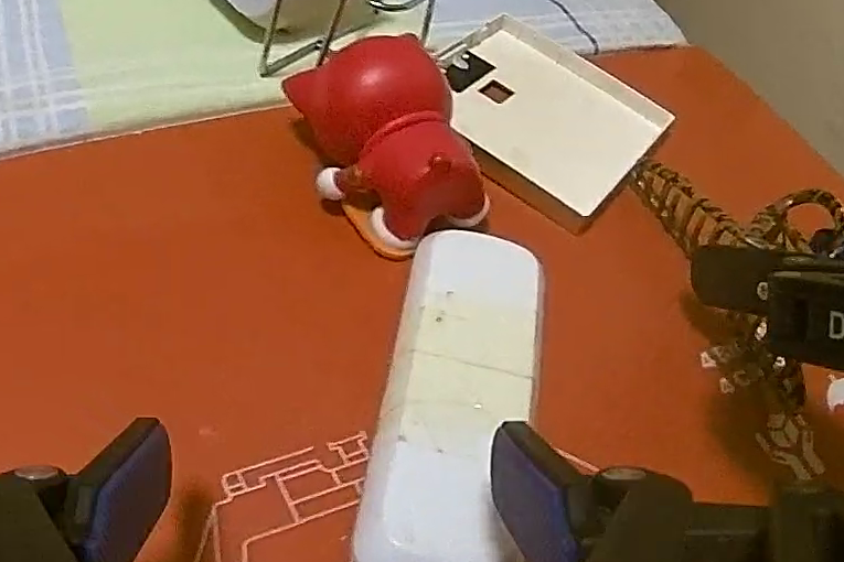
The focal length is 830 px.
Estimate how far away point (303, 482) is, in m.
0.196
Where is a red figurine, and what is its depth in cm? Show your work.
Position in the image: (377, 105)
Endpoints: (349, 44), (420, 238)
Size in the image = √((420 - 349)² + (238 - 44)²) = 207 px
Actual size ≈ 6.4 cm
Distance = focal length × actual size / size in the image = 830 × 6.4 / 207 = 25.7 cm
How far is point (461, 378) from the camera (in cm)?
20.2
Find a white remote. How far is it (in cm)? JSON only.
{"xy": [426, 538], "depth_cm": 17.3}
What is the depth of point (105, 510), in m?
0.103
